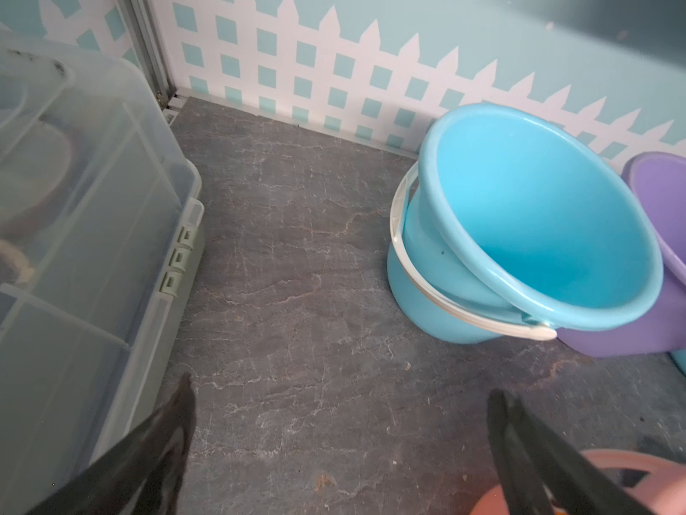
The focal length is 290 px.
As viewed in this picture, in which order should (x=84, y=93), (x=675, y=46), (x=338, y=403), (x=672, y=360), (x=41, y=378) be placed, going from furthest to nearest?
(x=672, y=360) → (x=675, y=46) → (x=338, y=403) → (x=84, y=93) → (x=41, y=378)

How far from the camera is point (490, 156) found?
33.4 cm

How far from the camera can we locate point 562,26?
387 millimetres

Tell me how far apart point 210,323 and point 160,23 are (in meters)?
0.45

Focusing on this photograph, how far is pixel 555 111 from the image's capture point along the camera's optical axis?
47.3cm

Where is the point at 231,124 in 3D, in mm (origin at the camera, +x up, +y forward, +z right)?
(203, 460, -182)

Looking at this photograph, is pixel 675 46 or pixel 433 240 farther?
pixel 675 46

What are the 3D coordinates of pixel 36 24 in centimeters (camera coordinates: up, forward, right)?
(23.6, 29.8, -33.2)

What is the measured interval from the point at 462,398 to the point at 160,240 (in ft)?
1.15

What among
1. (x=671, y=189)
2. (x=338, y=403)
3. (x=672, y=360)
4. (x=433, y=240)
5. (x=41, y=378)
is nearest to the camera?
(x=41, y=378)

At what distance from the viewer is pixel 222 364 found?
0.994ft

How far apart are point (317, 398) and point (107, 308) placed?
0.688 ft

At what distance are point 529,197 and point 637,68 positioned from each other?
283 millimetres

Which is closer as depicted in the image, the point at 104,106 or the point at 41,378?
the point at 41,378

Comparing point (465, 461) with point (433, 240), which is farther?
point (465, 461)

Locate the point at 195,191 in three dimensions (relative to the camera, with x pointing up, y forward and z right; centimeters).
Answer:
(5.7, 26.0, -13.6)

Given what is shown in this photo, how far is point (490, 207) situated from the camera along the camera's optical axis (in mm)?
375

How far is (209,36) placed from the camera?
44.3 centimetres

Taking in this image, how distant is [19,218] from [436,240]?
0.26m

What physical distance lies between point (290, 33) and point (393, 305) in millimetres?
410

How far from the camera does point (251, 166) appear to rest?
42.9cm

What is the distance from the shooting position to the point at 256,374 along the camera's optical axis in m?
0.31

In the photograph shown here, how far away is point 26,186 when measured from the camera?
130mm
